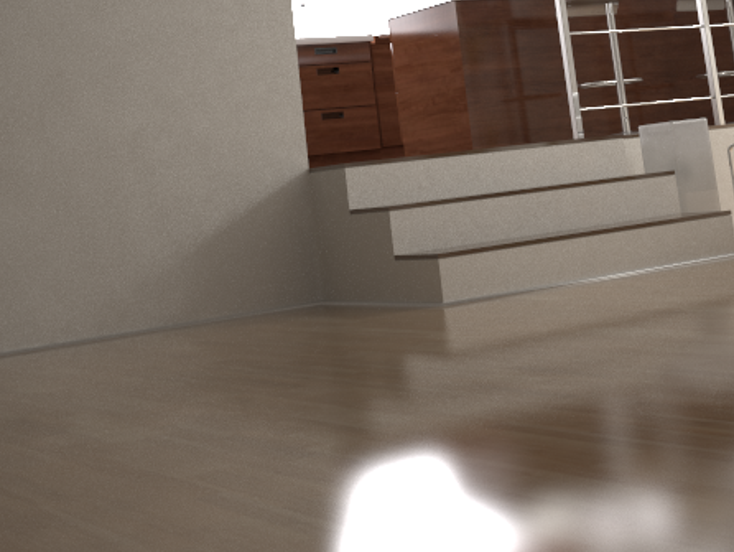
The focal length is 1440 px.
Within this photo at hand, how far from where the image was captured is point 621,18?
7400 mm

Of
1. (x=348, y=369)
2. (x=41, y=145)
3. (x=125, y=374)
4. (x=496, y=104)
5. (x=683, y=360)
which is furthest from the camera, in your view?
(x=496, y=104)

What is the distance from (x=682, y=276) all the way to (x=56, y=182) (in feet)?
6.38

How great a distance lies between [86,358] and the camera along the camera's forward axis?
13.5ft

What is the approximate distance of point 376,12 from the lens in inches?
368

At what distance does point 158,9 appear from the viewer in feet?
15.6

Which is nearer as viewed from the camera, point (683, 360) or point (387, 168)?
point (683, 360)

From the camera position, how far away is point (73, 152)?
4.61 metres

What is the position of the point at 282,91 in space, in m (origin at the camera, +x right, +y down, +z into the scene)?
(-0.29, -0.62, 4.98)

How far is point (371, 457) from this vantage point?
216 cm

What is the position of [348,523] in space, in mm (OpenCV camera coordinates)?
(-21, 272, 1769)

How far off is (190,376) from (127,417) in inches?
21.5

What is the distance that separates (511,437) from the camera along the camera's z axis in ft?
7.14

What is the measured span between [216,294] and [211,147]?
0.47 m

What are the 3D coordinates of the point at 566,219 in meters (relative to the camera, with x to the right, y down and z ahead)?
(0.67, -0.19, 4.96)

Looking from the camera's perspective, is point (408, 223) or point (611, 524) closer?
point (611, 524)

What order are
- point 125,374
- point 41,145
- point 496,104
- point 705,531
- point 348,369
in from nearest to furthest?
point 705,531, point 348,369, point 125,374, point 41,145, point 496,104

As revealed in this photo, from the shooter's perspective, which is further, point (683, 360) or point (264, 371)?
point (264, 371)

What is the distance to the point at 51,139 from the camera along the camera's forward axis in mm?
4570

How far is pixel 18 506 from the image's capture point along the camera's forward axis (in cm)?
211

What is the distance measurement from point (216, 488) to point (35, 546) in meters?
0.29

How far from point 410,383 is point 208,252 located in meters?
2.09

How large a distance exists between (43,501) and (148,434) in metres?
0.50
